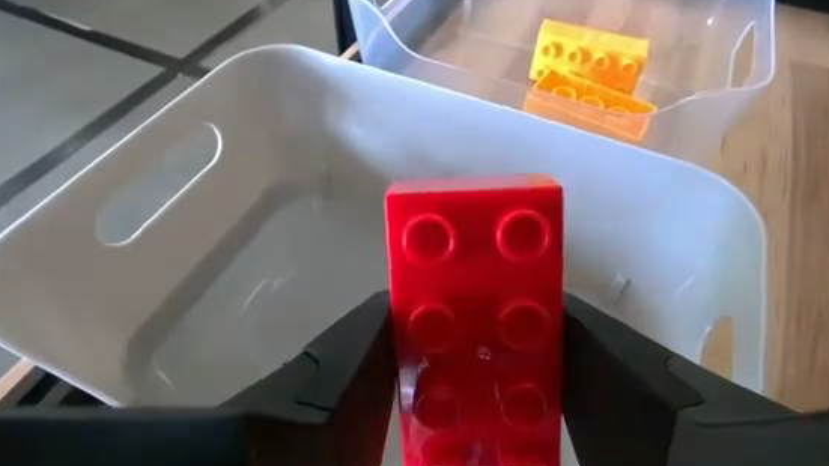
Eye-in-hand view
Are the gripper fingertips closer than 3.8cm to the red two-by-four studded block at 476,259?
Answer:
yes
